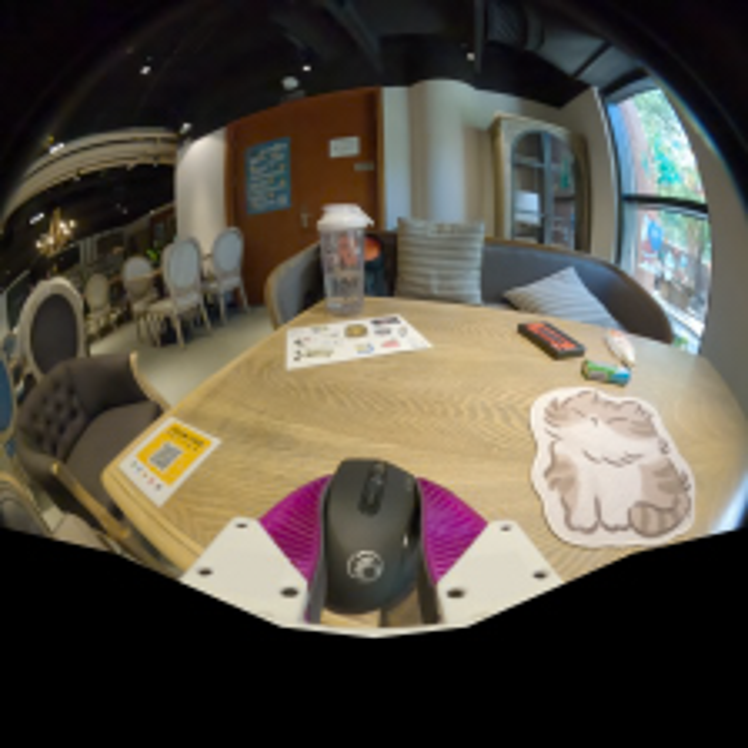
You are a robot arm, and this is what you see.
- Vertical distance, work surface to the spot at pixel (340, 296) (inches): 1.9
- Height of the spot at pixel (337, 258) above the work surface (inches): 4.9
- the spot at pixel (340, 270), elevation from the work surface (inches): 4.0
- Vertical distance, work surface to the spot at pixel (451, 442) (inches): 0.0
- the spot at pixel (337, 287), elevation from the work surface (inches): 2.6
